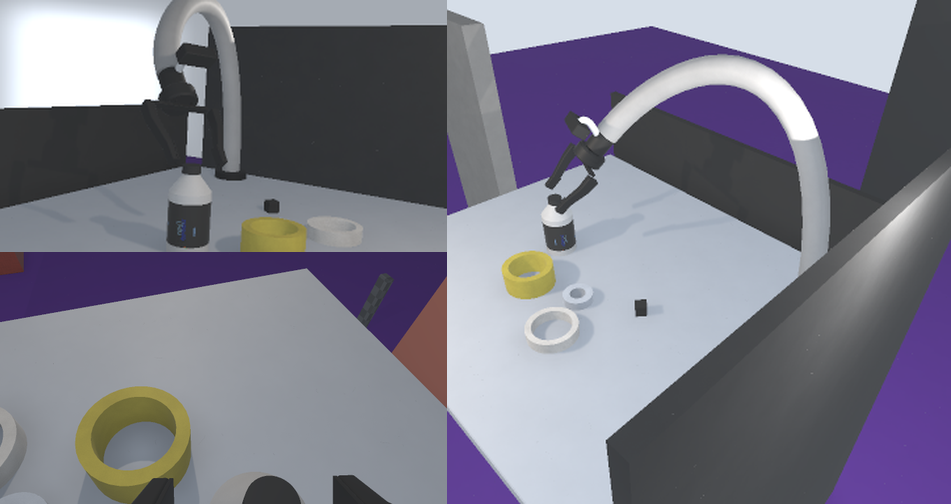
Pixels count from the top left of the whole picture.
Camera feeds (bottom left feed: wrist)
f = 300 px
which is nearer, the spot at pixel (43, 347) or the spot at pixel (396, 351)
(A) the spot at pixel (43, 347)
(B) the spot at pixel (396, 351)

A

What margin of depth does the spot at pixel (345, 269) have over the spot at pixel (152, 430)?
(A) 2.55 m
(B) 1.82 m
(C) 3.57 m

B

How much greater is the camera distance to the spot at pixel (56, 317) than to the spot at pixel (434, 468)?
(A) 0.07 m
(B) 0.11 m

B

How far away does the spot at pixel (252, 378) sit from the point where this was shot?
(A) 0.67 m
(B) 0.39 m

B

Taking depth into account, what's the distance between the spot at pixel (43, 347) and the spot at pixel (56, 317)?
(A) 0.03 m
(B) 0.06 m

B

